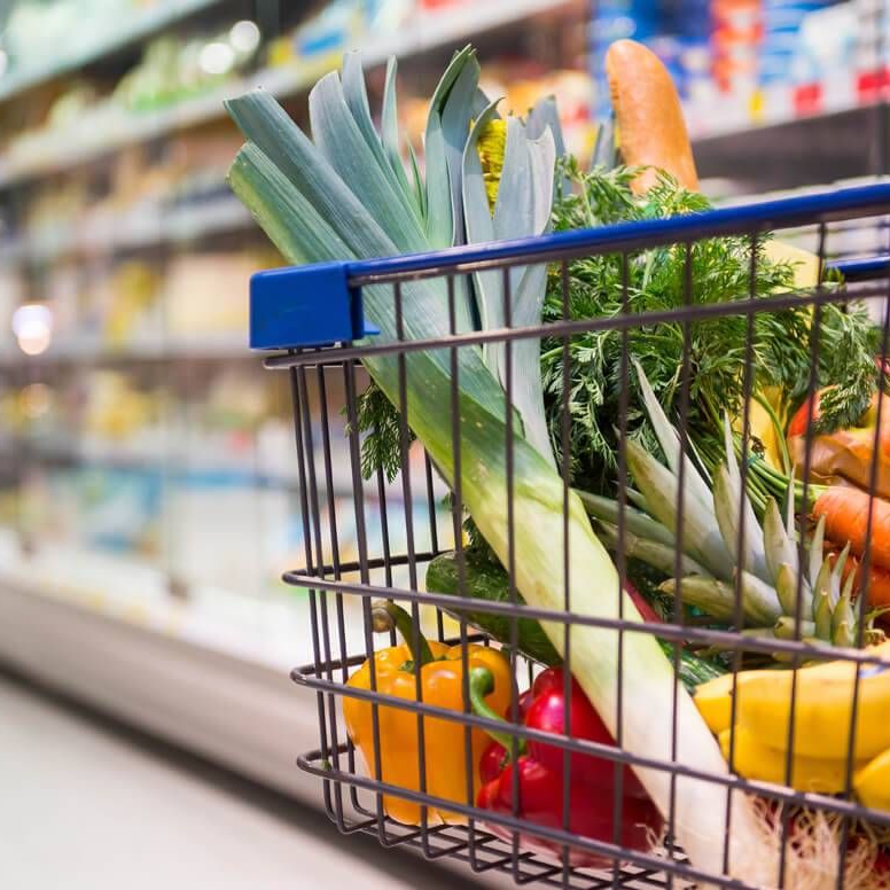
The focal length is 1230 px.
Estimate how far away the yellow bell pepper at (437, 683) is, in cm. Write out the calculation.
Edge pixels: (475, 643), (403, 824)
True span ~ 13.1 cm
Span in the image = sqrt((475 - 403)**2 + (824 - 643)**2) = 195 px
Depth = focal length * true span / span in the image = 1230 * 13.1 / 195 = 82.6 cm
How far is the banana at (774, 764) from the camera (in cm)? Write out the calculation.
Edge pixels: (718, 742), (844, 785)
True span ~ 7.1 cm
Span in the image = sqrt((844 - 718)**2 + (785 - 742)**2) = 133 px
Depth = focal length * true span / span in the image = 1230 * 7.1 / 133 = 65.7 cm
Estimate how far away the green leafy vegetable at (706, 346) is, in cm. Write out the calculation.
Edge pixels: (540, 348), (880, 348)
True span ~ 23.5 cm
Span in the image = 880 - 540 = 340 px
Depth = focal length * true span / span in the image = 1230 * 23.5 / 340 = 85.0 cm
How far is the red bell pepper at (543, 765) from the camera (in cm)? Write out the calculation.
Edge pixels: (540, 672), (650, 851)
True span ~ 12.8 cm
Span in the image = sqrt((650 - 540)**2 + (851 - 672)**2) = 210 px
Depth = focal length * true span / span in the image = 1230 * 12.8 / 210 = 75.0 cm
